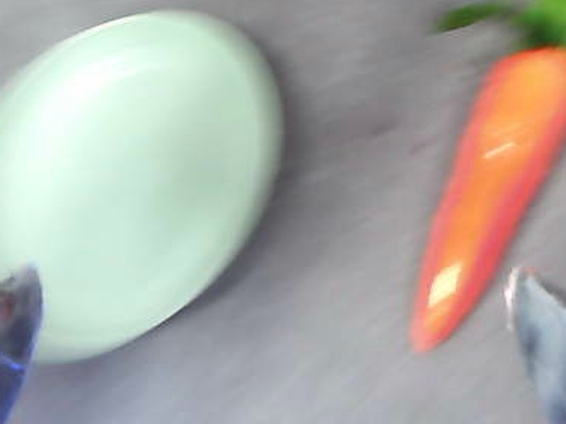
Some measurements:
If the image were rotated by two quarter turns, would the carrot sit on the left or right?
left
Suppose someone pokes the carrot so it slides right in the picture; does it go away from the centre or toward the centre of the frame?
away from the centre
